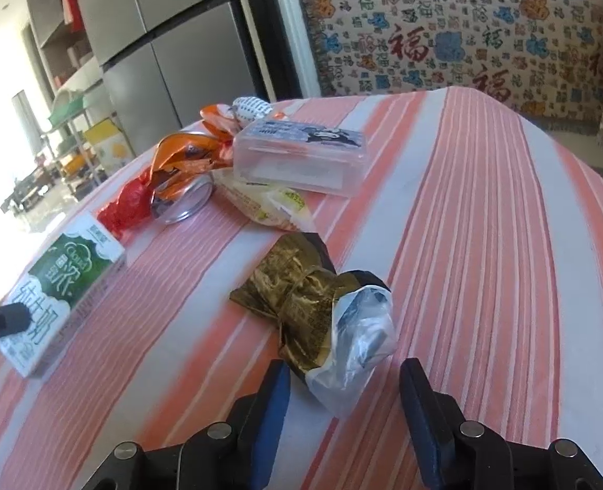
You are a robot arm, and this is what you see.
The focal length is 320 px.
Looking through the camera, pixel (153,414) is about 12.6 centimetres away.
From the camera's viewpoint, the closer of pixel (65,283) and pixel (262,279) is pixel (262,279).
Seen from the camera, pixel (456,44) lies at a depth of 71.6 centimetres.
From where the picture was taken, pixel (173,428) is about 11.9 centimetres away.
Pixel (519,191) lies at roughly 16.8 centimetres from the camera.
From where the picture was taken, pixel (122,352) is about 16.2 centimetres away.
